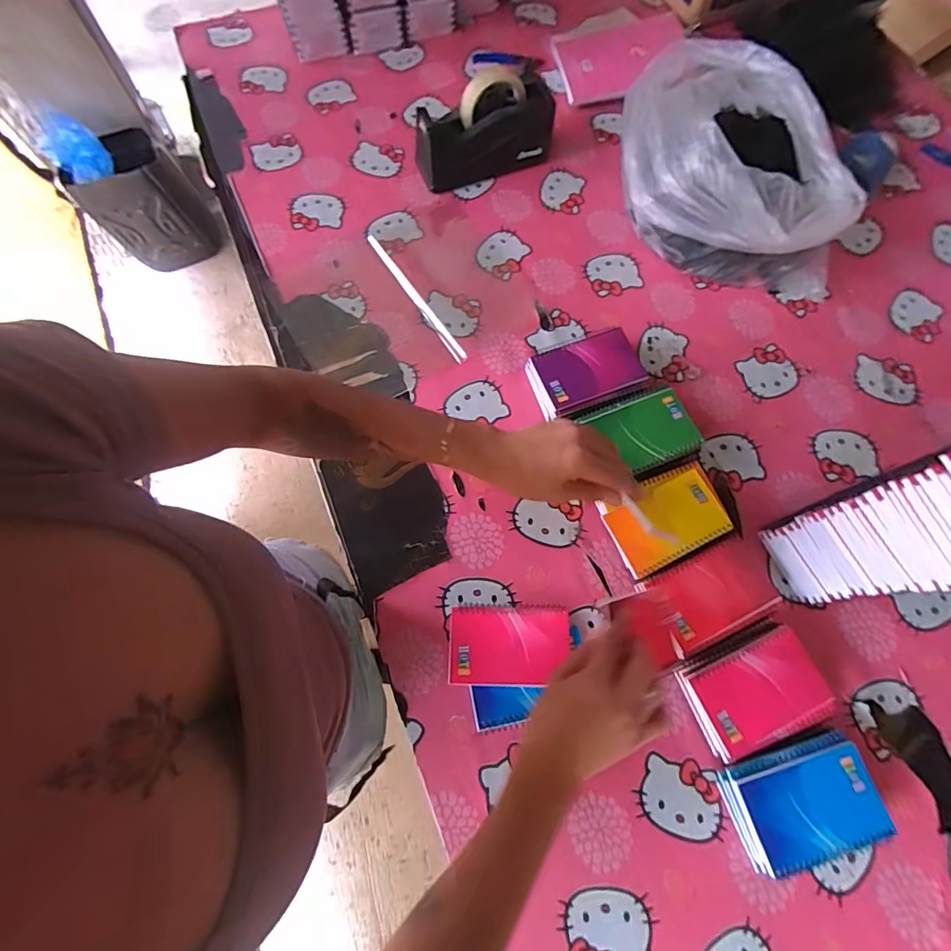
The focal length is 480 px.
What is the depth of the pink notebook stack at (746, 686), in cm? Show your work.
Opposite edges: (697, 723), (817, 667)
Real size ≈ 14.2 cm
Size in the image = √((817 - 697)² + (723 - 667)²) = 132 px
Depth = focal length · real size / size in the image = 480 · 14.2 / 132 = 51.6 cm
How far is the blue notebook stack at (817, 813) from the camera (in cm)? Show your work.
Opposite edges: (736, 831), (871, 778)
Real size ≈ 14.5 cm
Size in the image = √((871 - 736)² + (831 - 778)²) = 145 px
Depth = focal length · real size / size in the image = 480 · 14.5 / 145 = 48.0 cm
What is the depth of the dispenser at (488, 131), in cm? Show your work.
Opposite edges: (415, 149), (555, 102)
Real size ≈ 22.2 cm
Size in the image = √((555 - 415)² + (149 - 102)²) = 148 px
Depth = focal length · real size / size in the image = 480 · 22.2 / 148 = 72.0 cm
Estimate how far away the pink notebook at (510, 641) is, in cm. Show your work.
Opposite edges: (448, 646), (572, 647)
Real size ≈ 13.7 cm
Size in the image = √((572 - 448)² + (647 - 646)²) = 124 px
Depth = focal length · real size / size in the image = 480 · 13.7 / 124 = 53.0 cm
